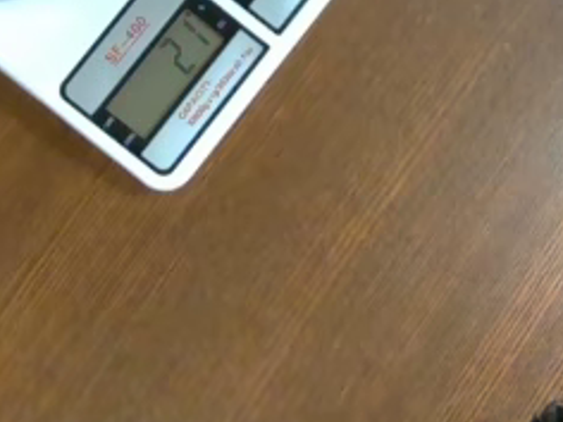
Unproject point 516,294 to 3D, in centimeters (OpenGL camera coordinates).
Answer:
(9.3, -3.3, -33.3)

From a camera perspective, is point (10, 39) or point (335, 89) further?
point (335, 89)

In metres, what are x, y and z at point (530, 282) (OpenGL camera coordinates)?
(0.099, -0.029, -0.334)

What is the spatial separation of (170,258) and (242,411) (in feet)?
0.223

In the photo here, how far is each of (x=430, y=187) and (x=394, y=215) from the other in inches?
0.75

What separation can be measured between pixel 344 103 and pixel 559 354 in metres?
0.133

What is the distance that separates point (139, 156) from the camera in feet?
0.996

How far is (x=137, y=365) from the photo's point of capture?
0.316m

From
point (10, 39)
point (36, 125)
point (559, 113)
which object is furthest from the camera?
point (559, 113)

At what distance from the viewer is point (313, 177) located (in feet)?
1.074

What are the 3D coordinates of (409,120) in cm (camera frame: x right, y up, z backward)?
(5.2, 3.8, -33.3)

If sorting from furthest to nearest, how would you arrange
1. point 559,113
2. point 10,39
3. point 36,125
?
1. point 559,113
2. point 36,125
3. point 10,39

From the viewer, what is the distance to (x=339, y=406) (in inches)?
12.72

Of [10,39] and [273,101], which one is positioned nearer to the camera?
[10,39]

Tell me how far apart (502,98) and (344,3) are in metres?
0.077

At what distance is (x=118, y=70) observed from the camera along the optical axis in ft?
0.987

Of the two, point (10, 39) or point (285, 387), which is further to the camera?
point (285, 387)

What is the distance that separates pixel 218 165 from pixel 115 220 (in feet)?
0.159

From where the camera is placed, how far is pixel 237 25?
310 millimetres

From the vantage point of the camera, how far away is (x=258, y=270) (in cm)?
32.3

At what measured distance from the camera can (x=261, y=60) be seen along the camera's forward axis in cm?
31.2

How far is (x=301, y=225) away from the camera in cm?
32.6

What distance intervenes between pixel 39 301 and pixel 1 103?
8.6 centimetres
